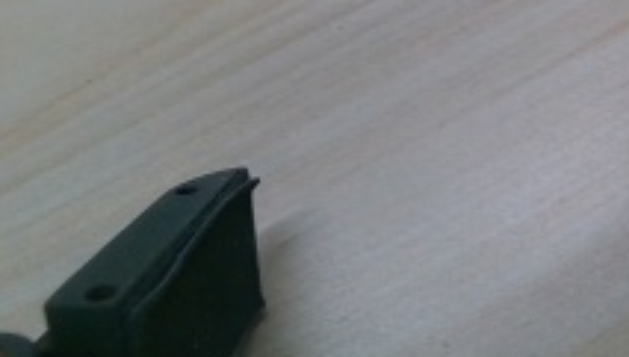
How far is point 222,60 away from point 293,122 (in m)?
0.020

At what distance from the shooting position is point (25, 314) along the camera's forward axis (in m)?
0.117

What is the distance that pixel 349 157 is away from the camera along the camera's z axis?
4.64 inches

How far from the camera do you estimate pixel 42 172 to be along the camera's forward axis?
4.98 inches

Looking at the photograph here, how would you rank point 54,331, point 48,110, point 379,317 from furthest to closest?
point 48,110 → point 379,317 → point 54,331

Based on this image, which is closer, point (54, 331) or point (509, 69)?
point (54, 331)

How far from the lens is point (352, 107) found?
122 millimetres

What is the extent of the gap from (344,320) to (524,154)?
44 mm

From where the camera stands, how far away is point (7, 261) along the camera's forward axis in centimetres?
12.1

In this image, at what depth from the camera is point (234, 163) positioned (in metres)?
0.121

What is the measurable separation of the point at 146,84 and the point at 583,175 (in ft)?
0.279

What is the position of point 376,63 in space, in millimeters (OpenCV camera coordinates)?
(13, -23, 125)

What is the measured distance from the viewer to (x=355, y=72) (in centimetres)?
12.5

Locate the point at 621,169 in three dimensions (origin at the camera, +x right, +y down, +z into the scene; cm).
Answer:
(5.6, -0.2, 10.9)

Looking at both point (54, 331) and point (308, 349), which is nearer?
point (54, 331)

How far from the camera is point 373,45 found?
0.127 metres

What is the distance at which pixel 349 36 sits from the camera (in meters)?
0.129

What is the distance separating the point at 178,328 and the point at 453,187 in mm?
56

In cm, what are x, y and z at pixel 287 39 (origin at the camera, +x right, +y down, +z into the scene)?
(-0.5, -2.8, 13.0)

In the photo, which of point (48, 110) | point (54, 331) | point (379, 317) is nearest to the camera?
point (54, 331)

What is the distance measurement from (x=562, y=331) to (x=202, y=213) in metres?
0.060

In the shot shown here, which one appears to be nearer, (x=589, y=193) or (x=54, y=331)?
(x=54, y=331)
